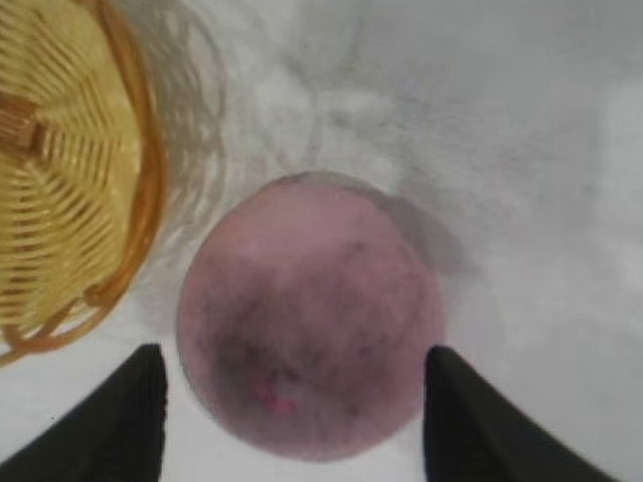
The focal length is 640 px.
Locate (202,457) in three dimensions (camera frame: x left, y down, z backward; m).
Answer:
(0.039, 0.070, -0.210)

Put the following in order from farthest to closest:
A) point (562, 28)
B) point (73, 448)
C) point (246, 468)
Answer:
point (246, 468) → point (562, 28) → point (73, 448)

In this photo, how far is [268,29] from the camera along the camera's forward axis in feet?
0.601

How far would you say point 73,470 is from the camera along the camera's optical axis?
79mm

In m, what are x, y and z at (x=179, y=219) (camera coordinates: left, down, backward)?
(0.044, -0.007, -0.197)

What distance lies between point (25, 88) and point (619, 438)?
0.618ft

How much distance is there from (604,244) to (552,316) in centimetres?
2.4

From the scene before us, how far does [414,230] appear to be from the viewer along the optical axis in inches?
7.25

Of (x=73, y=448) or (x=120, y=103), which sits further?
(x=120, y=103)

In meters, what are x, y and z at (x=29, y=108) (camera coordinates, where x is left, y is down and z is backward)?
(0.080, -0.036, -0.173)

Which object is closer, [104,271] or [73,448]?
[73,448]

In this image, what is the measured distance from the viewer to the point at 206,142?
0.630 feet

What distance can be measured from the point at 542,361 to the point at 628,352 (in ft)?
0.072

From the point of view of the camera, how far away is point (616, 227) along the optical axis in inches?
6.84

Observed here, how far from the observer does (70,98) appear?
172 millimetres

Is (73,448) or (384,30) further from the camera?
(384,30)

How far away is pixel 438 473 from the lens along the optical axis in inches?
4.45

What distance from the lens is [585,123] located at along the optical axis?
0.171 m

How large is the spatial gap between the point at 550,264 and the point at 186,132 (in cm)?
11.1

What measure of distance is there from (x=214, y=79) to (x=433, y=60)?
6.3cm

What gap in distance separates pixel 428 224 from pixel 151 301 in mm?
90

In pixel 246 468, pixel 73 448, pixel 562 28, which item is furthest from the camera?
pixel 246 468

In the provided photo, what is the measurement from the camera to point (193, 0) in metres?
0.186
